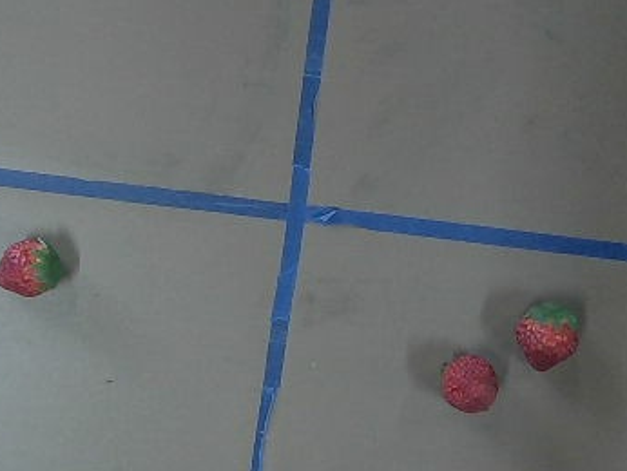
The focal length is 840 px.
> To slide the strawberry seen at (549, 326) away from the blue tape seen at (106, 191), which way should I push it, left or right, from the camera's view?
right
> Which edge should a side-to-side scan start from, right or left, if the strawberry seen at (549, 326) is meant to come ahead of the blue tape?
right
